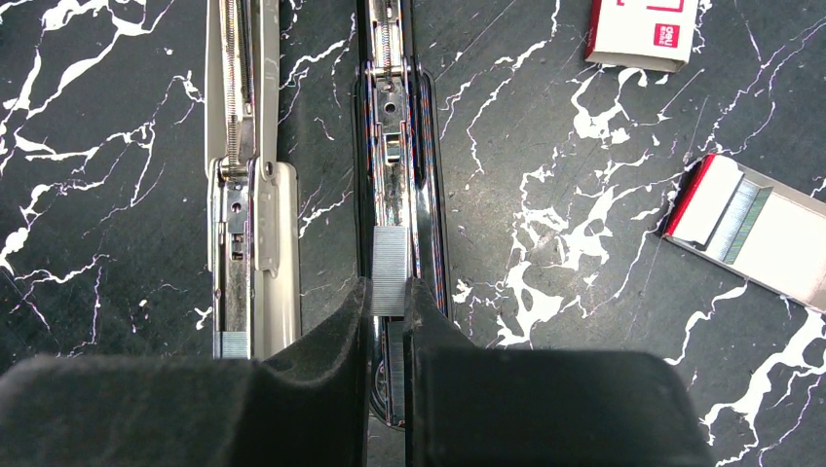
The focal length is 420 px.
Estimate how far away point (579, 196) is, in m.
0.185
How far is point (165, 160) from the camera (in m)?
0.197
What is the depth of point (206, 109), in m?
0.169
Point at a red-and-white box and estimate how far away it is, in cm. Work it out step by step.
Position in the image: (641, 38)
Edges: (590, 24), (691, 37)
Size in pixels = sqrt((691 - 590)^2 + (37 - 24)^2) = 102 px
Real size ≈ 4.1 cm
Depth = focal length * real size / size in pixels = 420 * 4.1 / 102 = 16.9 cm
